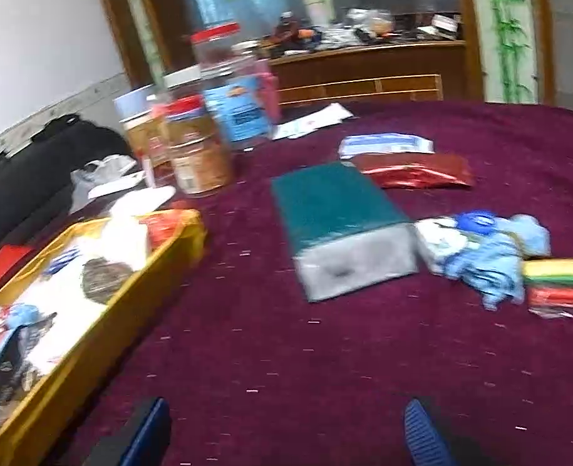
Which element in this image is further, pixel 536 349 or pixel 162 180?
pixel 162 180

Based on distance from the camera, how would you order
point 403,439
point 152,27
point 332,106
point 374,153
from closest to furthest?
point 403,439 < point 374,153 < point 332,106 < point 152,27

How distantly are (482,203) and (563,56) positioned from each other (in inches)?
153.44

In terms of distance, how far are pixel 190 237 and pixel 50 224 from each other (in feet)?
3.891

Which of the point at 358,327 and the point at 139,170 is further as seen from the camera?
the point at 139,170

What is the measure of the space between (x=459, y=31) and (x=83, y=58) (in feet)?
5.392

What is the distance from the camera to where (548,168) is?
0.394 metres

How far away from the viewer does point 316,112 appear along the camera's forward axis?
724 mm

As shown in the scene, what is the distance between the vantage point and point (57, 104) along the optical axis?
5.007ft

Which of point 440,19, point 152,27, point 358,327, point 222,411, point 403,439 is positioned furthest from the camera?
point 152,27

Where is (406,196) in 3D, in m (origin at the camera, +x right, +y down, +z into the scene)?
(0.128, -0.042, 0.401)

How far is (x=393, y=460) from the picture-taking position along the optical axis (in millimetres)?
167

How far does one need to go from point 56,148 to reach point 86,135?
0.502 feet

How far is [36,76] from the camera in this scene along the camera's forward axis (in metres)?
1.391

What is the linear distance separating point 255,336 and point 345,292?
75 millimetres

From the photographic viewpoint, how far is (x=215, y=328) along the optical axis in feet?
0.956

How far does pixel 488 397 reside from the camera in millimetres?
182

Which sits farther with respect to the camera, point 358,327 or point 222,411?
point 358,327

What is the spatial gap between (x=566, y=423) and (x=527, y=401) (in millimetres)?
28

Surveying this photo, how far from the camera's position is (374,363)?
226 mm

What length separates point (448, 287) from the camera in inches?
10.51

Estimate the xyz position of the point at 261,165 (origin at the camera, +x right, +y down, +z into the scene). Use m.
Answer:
(-0.037, -0.102, 0.576)

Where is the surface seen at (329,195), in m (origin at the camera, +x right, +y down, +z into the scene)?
(0.036, -0.032, 0.321)
